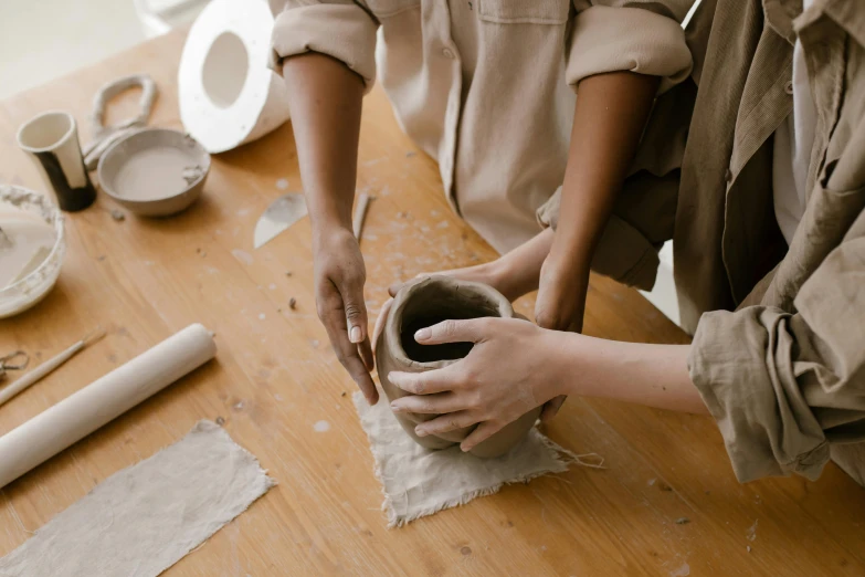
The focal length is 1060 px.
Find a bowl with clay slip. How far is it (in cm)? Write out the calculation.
Position in the image: (155, 171)
Edge pixels: (97, 175), (209, 168)
Apparent size = sqrt((209 - 97)^2 + (175 - 168)^2) = 112 px
True size ≈ 14.4 cm
Distance from the camera = focal length * true size / apparent size = 1060 * 14.4 / 112 = 136.3 cm
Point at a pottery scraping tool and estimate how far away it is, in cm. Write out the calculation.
Position in the image: (280, 217)
Edge pixels: (254, 241), (303, 196)
Apparent size = sqrt((303 - 254)^2 + (241 - 196)^2) = 67 px
True size ≈ 8.4 cm
Distance from the camera = focal length * true size / apparent size = 1060 * 8.4 / 67 = 132.9 cm
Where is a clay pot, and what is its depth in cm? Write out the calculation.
Position in the image: (424, 358)
Edge pixels: (420, 279), (473, 453)
Apparent size = sqrt((473 - 420)^2 + (453 - 279)^2) = 182 px
True size ≈ 17.9 cm
Distance from the camera = focal length * true size / apparent size = 1060 * 17.9 / 182 = 104.3 cm
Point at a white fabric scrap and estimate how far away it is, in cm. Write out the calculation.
Position in the image: (449, 465)
Edge pixels: (376, 463), (601, 468)
Apparent size = sqrt((601 - 376)^2 + (468 - 463)^2) = 225 px
True size ≈ 23.4 cm
Distance from the camera = focal length * true size / apparent size = 1060 * 23.4 / 225 = 110.2 cm
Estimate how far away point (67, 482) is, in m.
1.119
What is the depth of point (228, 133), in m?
1.409
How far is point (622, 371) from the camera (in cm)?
98.4
